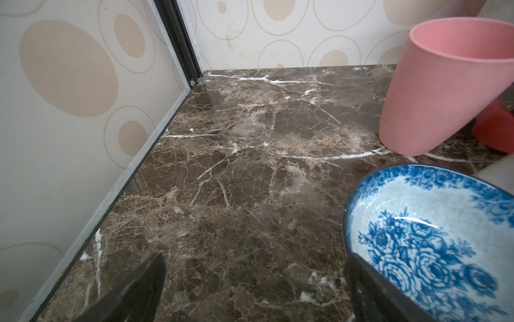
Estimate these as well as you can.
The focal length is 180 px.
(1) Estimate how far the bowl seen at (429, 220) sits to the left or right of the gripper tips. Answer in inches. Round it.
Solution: 6 inches to the right
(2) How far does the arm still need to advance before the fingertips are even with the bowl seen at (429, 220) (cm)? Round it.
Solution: 5 centimetres
